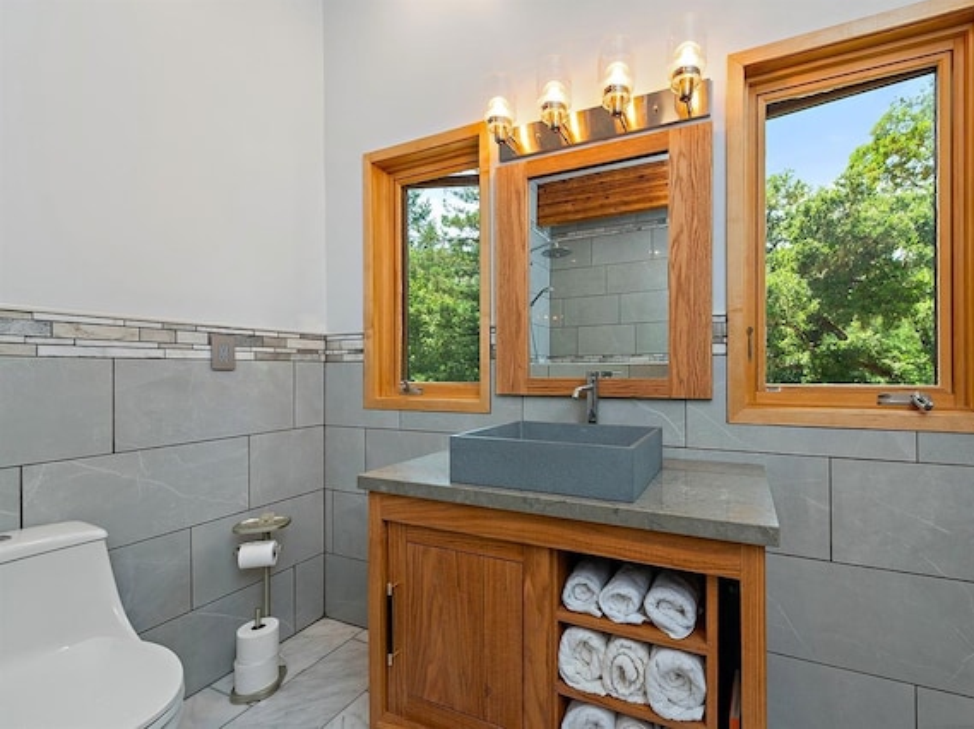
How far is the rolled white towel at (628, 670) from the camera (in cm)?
107.3
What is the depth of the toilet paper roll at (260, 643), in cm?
162.7
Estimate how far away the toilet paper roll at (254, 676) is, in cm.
160.6
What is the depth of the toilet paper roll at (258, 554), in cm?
165.6
